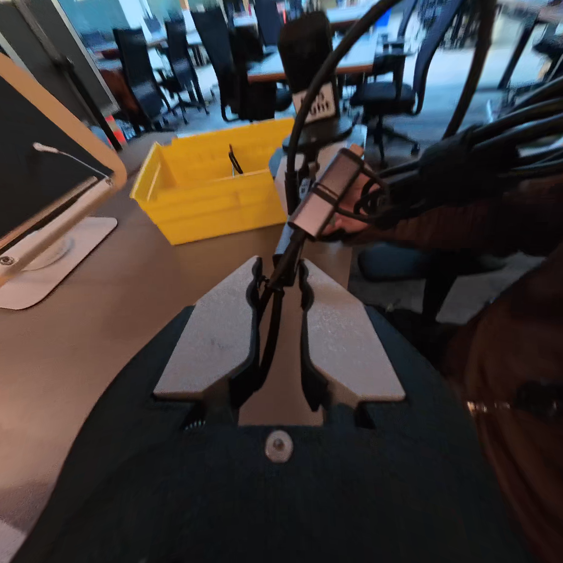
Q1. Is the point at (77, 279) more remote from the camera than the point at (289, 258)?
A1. Yes

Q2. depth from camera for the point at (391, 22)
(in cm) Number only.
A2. 344.1

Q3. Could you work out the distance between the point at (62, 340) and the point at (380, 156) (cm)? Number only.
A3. 242.5

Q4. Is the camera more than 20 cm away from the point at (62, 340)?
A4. Yes

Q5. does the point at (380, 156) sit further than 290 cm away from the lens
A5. No

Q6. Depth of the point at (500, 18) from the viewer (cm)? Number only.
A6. 397.0

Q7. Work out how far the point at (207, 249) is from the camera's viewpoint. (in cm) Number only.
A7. 40.0

